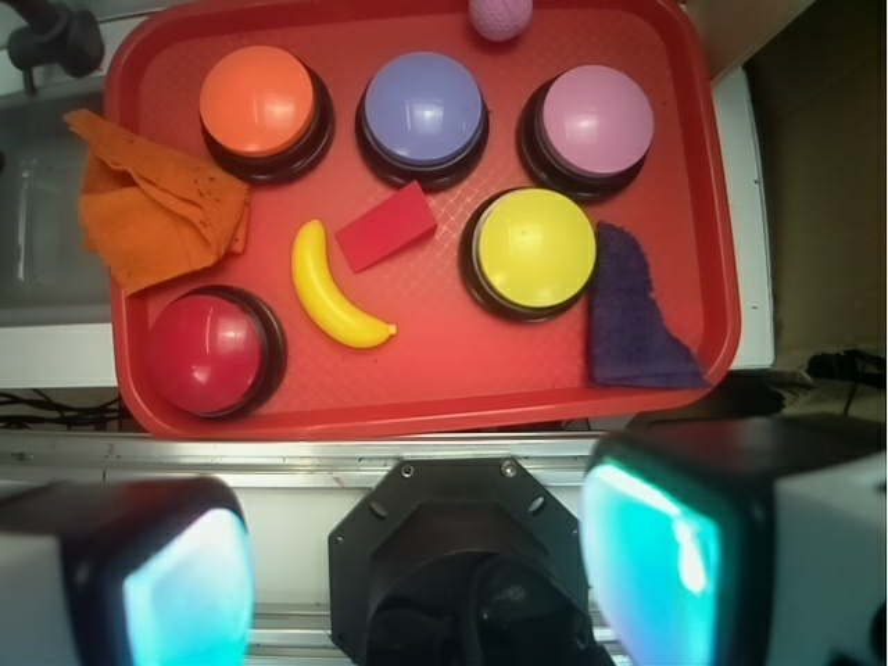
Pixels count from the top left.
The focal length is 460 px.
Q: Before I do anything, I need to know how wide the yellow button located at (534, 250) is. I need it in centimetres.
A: 7.6 cm
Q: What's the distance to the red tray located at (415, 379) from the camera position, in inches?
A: 12.1 in
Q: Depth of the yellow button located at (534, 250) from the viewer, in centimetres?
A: 27.9 cm
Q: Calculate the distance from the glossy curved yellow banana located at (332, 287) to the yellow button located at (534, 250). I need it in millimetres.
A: 128 mm
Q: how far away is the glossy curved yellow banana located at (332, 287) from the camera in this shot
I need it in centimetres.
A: 28.8 cm
